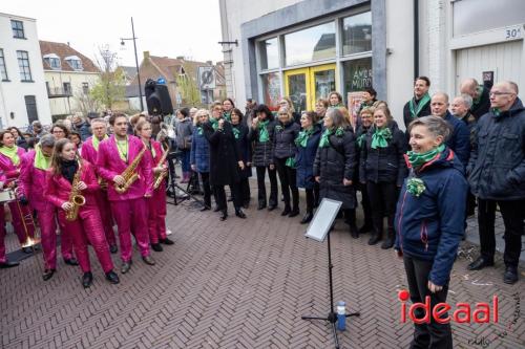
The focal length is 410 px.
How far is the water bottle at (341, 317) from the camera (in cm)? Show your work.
Endpoints: (341, 300), (341, 331)
Real size ~ 27.7 cm
Size in the image = 331 - 300 = 31 px
Distance = focal length * real size / size in the image = 410 * 27.7 / 31 = 366.4 cm
